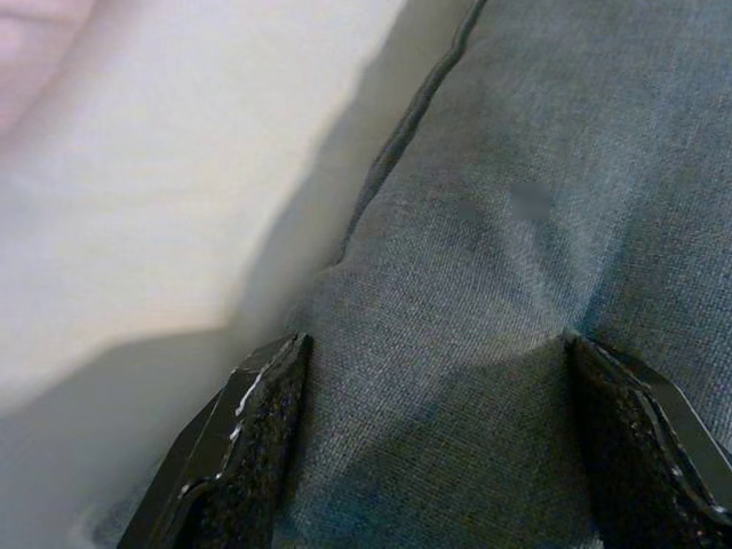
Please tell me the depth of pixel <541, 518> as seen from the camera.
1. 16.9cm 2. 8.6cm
2. 8.6cm
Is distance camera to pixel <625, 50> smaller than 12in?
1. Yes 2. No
1. Yes
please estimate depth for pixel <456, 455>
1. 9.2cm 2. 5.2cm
1. 9.2cm
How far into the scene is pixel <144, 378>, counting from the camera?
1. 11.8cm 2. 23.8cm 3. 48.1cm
1. 11.8cm
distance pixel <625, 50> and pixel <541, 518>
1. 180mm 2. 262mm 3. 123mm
3. 123mm
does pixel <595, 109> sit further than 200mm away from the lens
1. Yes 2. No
2. No
